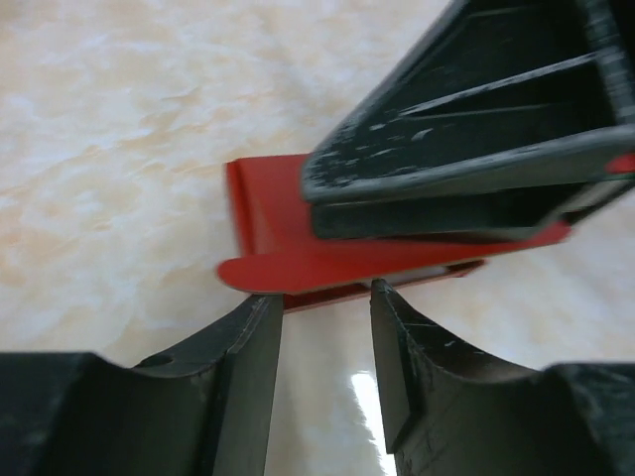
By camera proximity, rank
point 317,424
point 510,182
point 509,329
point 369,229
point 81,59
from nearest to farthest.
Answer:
point 510,182, point 369,229, point 317,424, point 509,329, point 81,59

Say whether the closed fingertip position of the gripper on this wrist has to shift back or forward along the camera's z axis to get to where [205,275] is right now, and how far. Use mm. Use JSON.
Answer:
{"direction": "forward", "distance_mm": 51}

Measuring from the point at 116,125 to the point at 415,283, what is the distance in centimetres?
20.2

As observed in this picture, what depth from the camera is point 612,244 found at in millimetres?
282

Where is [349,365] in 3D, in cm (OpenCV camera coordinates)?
(1.4, 6.4, 19.4)

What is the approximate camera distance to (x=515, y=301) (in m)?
0.24

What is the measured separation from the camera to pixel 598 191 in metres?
0.11

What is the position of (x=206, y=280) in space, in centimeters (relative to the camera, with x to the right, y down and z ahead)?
(-5.9, 2.1, 19.9)

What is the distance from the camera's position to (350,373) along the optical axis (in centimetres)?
19.2

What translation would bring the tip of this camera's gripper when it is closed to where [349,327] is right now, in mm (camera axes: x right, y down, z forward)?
(13, 28, 55)

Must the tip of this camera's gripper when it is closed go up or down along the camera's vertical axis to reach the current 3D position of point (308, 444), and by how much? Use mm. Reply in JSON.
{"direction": "down", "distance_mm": 73}

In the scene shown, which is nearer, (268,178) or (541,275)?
(268,178)

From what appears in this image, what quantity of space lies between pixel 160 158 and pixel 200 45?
11.2cm

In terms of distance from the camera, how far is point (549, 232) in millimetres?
147

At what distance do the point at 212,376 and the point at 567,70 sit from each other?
10.6 cm

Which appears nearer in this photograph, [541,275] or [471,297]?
[471,297]

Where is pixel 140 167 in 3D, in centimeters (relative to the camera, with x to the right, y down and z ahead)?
(-10.5, -4.1, 22.2)

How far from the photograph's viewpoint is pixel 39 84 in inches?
9.23

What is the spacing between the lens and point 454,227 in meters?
0.13

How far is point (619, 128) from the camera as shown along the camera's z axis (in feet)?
0.28

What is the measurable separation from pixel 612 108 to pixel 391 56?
27.9 centimetres

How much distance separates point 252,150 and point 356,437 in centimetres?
17.5

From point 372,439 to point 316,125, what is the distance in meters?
0.20

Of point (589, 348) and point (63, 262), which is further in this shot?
point (589, 348)

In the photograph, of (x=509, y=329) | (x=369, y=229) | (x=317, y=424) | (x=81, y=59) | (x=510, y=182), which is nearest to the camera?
(x=510, y=182)

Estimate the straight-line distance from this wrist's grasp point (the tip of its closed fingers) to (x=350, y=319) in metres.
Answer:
0.06

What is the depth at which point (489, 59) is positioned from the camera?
0.11 meters
